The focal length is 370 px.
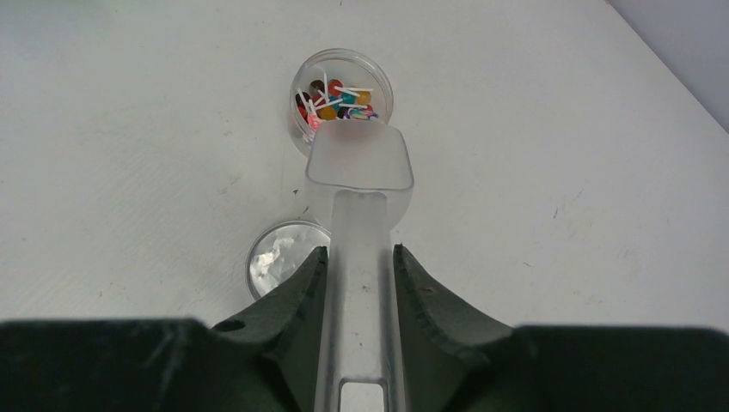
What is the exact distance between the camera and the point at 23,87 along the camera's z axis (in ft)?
0.976

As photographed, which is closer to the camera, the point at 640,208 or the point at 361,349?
the point at 361,349

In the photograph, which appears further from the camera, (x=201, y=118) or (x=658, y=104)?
(x=658, y=104)

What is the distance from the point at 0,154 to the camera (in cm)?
28.7

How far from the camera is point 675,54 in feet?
1.540

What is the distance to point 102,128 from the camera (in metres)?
0.307

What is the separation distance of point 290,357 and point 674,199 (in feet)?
1.821

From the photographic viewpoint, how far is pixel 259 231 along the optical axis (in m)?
0.326

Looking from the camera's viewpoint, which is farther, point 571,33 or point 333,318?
point 571,33

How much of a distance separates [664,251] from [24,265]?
0.636 metres

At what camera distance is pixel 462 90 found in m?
0.400

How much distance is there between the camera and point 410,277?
10.7 centimetres

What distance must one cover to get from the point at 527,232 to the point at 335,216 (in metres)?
0.302

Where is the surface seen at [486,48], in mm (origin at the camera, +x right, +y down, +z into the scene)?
(137, -182, 417)

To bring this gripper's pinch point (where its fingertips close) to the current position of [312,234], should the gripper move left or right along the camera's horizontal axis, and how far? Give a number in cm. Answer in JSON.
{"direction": "left", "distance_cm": 4.6}

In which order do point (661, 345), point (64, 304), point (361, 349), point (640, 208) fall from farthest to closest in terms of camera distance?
point (640, 208)
point (64, 304)
point (361, 349)
point (661, 345)

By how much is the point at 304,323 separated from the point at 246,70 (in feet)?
1.059

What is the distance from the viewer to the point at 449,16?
0.411 meters

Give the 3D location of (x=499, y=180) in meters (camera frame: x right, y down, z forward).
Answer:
(0.144, -0.031, 0.395)

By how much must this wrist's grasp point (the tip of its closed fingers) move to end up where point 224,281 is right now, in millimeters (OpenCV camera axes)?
(-117, 43, 163)

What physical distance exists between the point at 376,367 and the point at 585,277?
38.2 cm

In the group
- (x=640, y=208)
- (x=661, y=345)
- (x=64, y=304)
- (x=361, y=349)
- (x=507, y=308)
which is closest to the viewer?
(x=661, y=345)

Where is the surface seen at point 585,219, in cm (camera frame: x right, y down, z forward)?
(24.8, 1.1, 41.5)

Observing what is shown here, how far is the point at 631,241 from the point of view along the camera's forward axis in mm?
428

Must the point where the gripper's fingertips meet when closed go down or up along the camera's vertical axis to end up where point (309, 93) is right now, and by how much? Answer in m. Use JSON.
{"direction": "up", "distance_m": 0.116}

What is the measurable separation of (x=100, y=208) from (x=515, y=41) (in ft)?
1.490

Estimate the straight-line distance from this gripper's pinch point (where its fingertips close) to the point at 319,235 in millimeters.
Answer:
191
